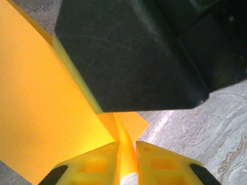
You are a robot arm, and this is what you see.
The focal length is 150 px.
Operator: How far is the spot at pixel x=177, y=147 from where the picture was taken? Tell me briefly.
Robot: Roughly 153 millimeters from the viewpoint.
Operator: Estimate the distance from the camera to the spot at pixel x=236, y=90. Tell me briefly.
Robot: Somewhere near 168 millimeters.
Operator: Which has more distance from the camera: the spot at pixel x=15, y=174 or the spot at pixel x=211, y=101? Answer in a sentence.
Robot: The spot at pixel x=211, y=101 is further away.
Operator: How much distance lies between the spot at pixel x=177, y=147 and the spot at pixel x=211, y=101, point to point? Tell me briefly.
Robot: About 62 millimeters apart.
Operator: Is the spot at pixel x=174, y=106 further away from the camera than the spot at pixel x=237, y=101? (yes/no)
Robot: no
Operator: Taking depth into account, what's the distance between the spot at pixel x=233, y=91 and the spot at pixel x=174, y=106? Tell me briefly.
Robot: About 162 millimeters.
